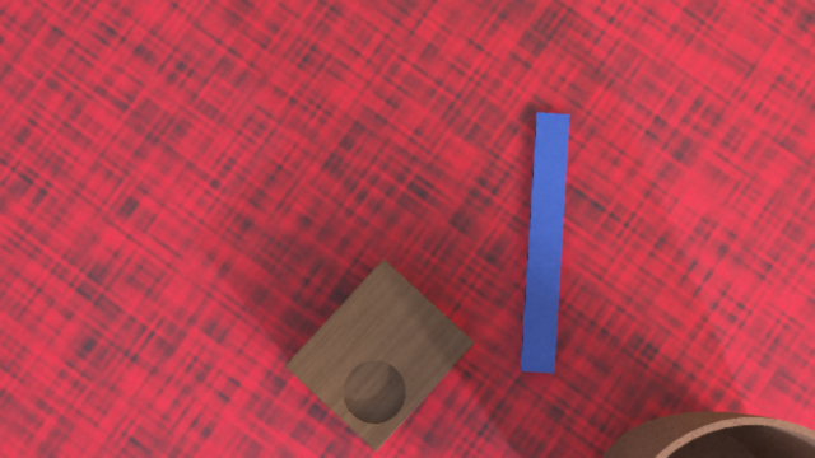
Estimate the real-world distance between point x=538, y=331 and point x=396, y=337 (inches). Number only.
3.6
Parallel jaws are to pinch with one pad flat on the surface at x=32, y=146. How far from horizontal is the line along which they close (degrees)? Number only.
90
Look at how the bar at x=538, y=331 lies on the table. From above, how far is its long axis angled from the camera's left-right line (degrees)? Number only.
86
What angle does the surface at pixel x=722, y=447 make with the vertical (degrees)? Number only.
90
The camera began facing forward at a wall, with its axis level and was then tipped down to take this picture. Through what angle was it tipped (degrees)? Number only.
85
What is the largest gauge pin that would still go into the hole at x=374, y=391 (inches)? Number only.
1.4
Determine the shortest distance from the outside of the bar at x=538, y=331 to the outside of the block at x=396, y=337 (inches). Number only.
1.2
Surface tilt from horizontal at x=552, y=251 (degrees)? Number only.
0
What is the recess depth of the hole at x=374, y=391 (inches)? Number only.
0.3
